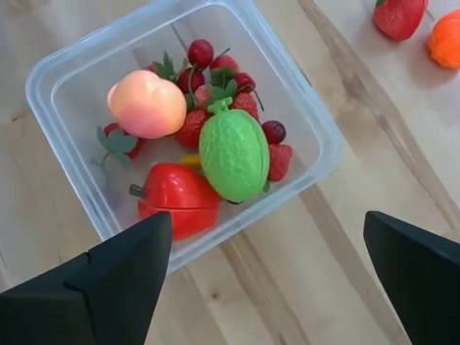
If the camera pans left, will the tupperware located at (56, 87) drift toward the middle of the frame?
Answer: yes
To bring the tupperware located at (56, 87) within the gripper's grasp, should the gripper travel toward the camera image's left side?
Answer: yes
